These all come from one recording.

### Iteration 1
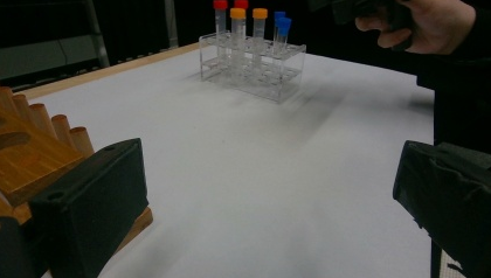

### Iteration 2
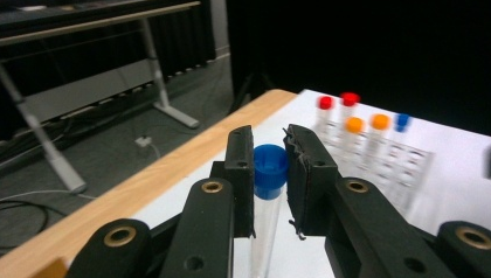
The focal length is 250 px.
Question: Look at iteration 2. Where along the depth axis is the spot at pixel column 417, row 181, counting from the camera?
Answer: The camera sees the spot at pixel column 417, row 181 at a depth of 291 millimetres.

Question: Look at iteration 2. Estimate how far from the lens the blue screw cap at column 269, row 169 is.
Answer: The distance from the camera to the blue screw cap at column 269, row 169 is 96 millimetres.

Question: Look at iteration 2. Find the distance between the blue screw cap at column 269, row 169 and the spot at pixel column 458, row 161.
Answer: The direct distance between the blue screw cap at column 269, row 169 and the spot at pixel column 458, row 161 works out to 462 millimetres.

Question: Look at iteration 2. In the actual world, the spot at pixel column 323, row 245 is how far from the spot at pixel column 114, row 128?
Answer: The Euclidean distance from the spot at pixel column 323, row 245 to the spot at pixel column 114, row 128 measures 1774 millimetres.

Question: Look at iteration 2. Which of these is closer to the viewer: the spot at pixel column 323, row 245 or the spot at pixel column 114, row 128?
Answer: Of the spot at pixel column 114, row 128 and the spot at pixel column 323, row 245, the one nearer the lens is the spot at pixel column 323, row 245.

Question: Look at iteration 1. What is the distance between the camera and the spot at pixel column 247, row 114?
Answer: The z-distance from the camera to the spot at pixel column 247, row 114 is 355 millimetres.

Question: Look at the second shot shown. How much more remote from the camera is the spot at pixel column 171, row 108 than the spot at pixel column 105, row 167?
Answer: The additional distance from the camera to the spot at pixel column 171, row 108, beyond the spot at pixel column 105, row 167, is 409 millimetres.

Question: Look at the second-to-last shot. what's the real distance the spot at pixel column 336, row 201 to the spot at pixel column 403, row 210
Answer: distance from the spot at pixel column 336, row 201 to the spot at pixel column 403, row 210 is roughly 59 millimetres

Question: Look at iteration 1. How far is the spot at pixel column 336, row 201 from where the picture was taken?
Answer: The camera is separated from the spot at pixel column 336, row 201 by 228 millimetres.

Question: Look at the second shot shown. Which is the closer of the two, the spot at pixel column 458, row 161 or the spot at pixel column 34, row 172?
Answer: For the spot at pixel column 458, row 161 versus the spot at pixel column 34, row 172, closer to the camera is the spot at pixel column 458, row 161.

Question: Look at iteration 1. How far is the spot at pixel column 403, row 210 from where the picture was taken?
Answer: The distance from the camera to the spot at pixel column 403, row 210 comes out to 221 millimetres.

